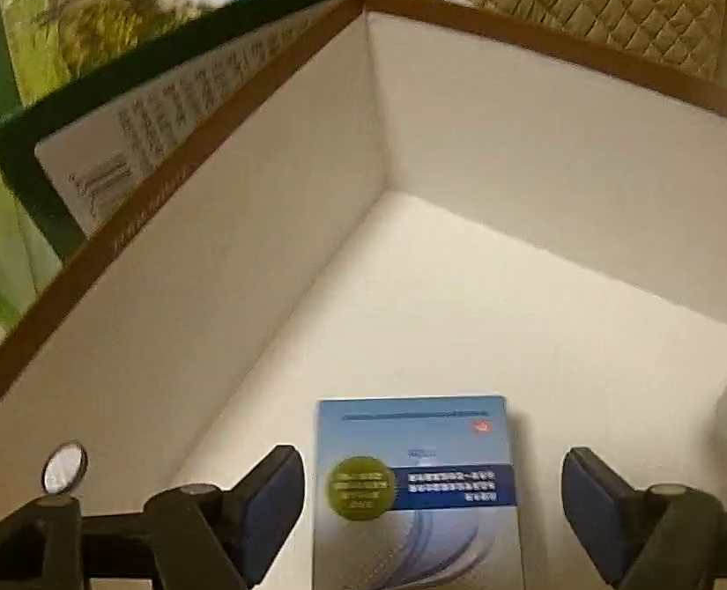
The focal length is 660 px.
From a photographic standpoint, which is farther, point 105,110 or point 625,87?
point 105,110

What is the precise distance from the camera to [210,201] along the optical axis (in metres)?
0.21

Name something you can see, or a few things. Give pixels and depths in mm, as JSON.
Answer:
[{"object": "brown-rimmed box", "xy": [627, 54], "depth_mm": 197}, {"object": "small blue carton", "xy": [420, 516], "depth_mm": 193}]

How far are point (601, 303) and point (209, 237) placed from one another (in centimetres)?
16.8

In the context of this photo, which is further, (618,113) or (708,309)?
(708,309)

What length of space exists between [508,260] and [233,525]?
217 mm

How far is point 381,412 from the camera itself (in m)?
0.21

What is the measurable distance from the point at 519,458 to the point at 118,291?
15.6cm

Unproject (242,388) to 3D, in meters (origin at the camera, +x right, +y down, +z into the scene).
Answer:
(-0.051, 0.039, 0.270)

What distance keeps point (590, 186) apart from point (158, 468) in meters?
0.20

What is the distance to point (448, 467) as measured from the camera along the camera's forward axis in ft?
0.66

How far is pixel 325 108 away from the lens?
24.6 centimetres

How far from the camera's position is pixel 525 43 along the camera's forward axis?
214 millimetres

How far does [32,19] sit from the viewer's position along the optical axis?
24.3 centimetres

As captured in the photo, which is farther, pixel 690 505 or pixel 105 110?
pixel 105 110

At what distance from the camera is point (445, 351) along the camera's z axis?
0.27m

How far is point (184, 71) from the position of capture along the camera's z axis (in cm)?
23.3

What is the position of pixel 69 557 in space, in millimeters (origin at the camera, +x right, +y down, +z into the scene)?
(-39, 33, 74)
